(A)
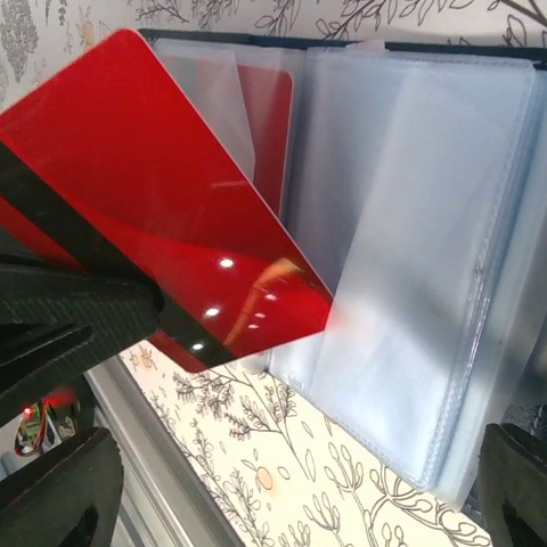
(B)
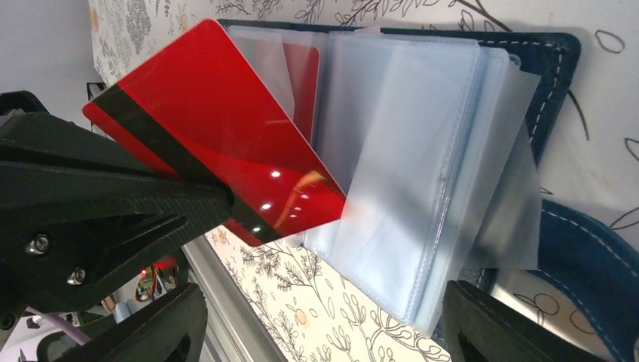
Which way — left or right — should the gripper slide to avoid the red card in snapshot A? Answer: right
